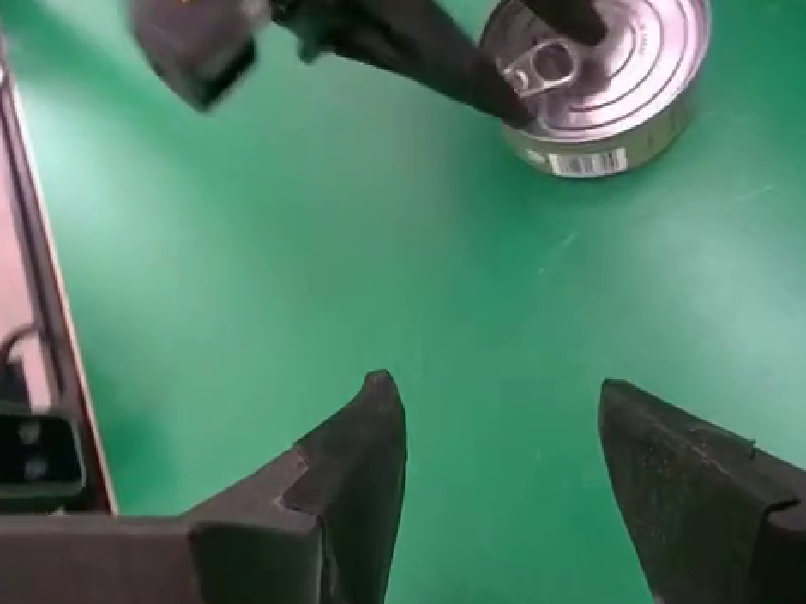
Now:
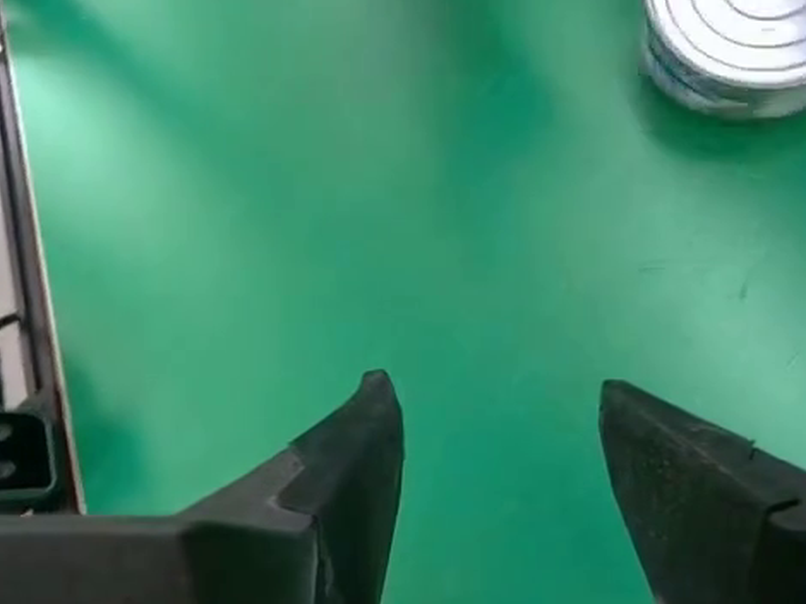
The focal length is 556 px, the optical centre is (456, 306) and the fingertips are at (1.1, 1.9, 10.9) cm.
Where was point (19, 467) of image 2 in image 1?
[50, 465]
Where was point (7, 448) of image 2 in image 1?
[37, 448]
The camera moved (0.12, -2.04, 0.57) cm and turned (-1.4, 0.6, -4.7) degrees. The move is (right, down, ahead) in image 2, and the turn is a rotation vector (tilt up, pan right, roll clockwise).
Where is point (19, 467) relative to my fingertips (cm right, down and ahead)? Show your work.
Match in image 1: (50, 465)
Lens distortion: small
Without the rotation = (50, 465) rotated by (1.4, -0.6, 4.7) degrees = (32, 418)
Parallax in y = 418 - 467 = -49 px
Pixels from centre = 418 - 306 = 112 px
Depth = (focal length * move down - pixels from centre * move ahead) / parallax = (556 * (-2.04) - 112 * 0.57) / (-49) = (-1134.24 - 63.84) / (-49) = -1198.08 / (-49) = 24.5 cm
Right of the camera ~ -19.6 cm
Down from the camera ~ 7.2 cm
From the fingertips = (right, down, depth) - fingertips = (-19.6, 7.2, 24.5) - (1.1, 1.9, 10.9) = (-20.7, 5.3, 13.6) cm
If I closed now, would that point be between the fingertips? no
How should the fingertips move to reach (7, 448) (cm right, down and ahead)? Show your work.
Match in image 1: (37, 448)
Lens distortion: small
Without the rotation = (37, 448) rotated by (1.4, -0.6, 4.7) degrees = (20, 400)
Parallax in y = 400 - 448 = -48 px
Pixels from centre = 400 - 306 = 94 px
Depth = (focal length * move down - pixels from centre * move ahead) / parallax = (556 * (-2.04) - 94 * 0.57) / (-48) = (-1134.24 - 53.58) / (-48) = -1187.82 / (-48) = 24.7 cm
Right of the camera ~ -20.3 cm
Down from the camera ~ 6.4 cm
From the fingertips = (right, down, depth) - fingertips = (-20.3, 6.4, 24.7) - (1.1, 1.9, 10.9) = (-21.4, 4.5, 13.8) cm
If I closed now, would that point be between the fingertips? no
